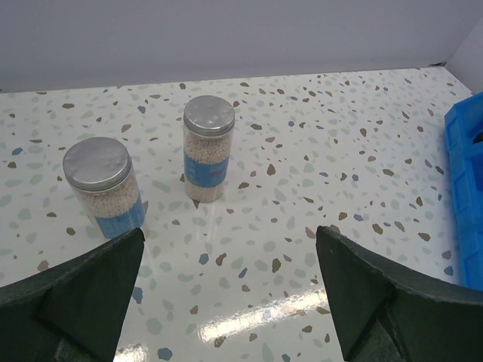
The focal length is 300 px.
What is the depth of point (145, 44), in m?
0.55
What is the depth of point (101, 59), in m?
0.54
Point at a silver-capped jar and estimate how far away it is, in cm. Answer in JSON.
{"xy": [98, 164], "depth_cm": 26.7}
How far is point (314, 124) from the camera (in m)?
0.57
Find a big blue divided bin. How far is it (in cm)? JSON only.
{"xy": [463, 120], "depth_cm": 56.3}
